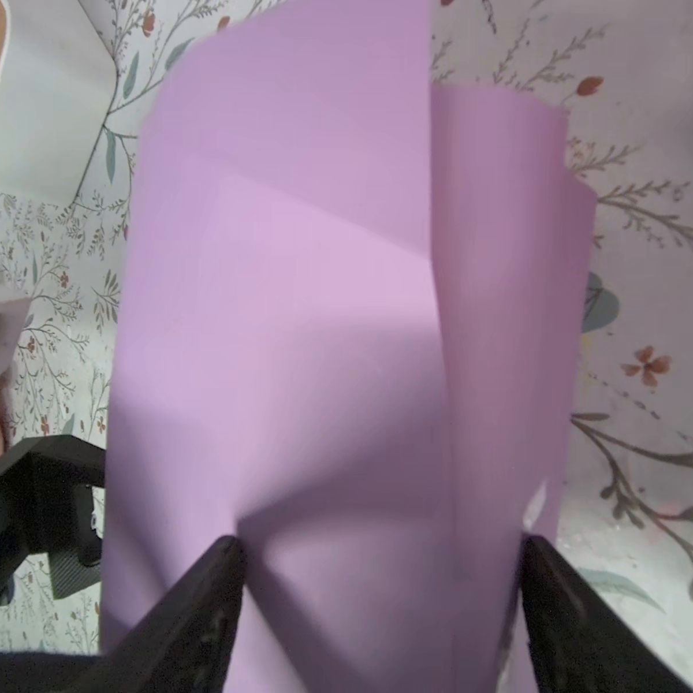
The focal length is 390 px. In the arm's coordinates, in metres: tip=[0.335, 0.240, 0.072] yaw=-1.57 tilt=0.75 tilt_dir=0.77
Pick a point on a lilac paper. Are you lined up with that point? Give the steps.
Lilac paper: at (291, 434)
Going straight down, the gripper lands at: (383, 560)
Gap right in the picture ≈ -0.006 m
Gap up in the picture ≈ 0.031 m
Picture right, in the arm's axes = (cos(yaw), sin(yaw)) = (cos(-1.57), sin(-1.57)) = (0.001, -1.000)
Picture up, in the arm's axes = (-sin(yaw), cos(yaw)) = (1.000, 0.001)
Move = gap right × picture right + gap up × picture up = -0.006 × (0.001, -1.000) + 0.031 × (1.000, 0.001) = (0.031, 0.006) m
Goal = tip + move = (0.335, 0.240) + (0.031, 0.006) = (0.366, 0.246) m
Distance to move = √(0.031² + 0.006²) = 0.032 m
Lined up (within 0.02 m)? 0.032 ≥ 0.02, so no
